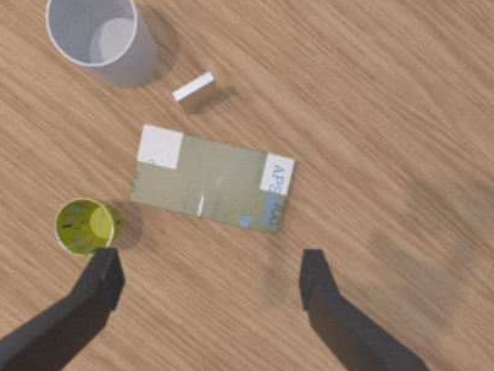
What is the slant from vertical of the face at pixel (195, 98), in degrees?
1 degree
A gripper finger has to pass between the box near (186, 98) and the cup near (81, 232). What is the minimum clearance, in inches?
4.4 inches
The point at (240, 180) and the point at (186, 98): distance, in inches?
3.6 inches
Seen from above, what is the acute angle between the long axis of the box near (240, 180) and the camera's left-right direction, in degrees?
13 degrees
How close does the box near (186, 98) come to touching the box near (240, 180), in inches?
0.8 inches
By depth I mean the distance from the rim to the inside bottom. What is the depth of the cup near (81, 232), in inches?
1.9 inches
